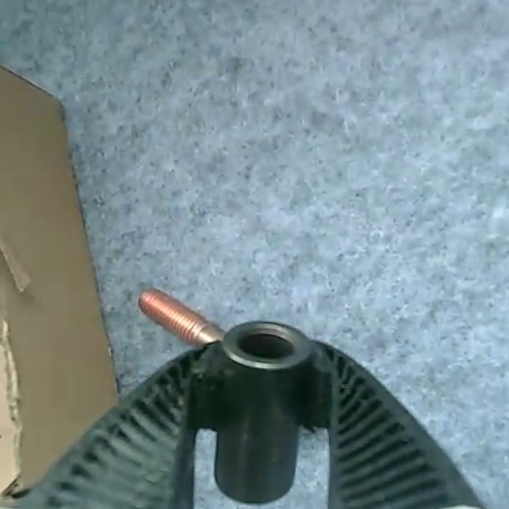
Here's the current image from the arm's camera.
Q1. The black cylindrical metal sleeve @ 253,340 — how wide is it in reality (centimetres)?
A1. 1.6 centimetres

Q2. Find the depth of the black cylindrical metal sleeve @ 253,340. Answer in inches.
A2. 4.7 inches

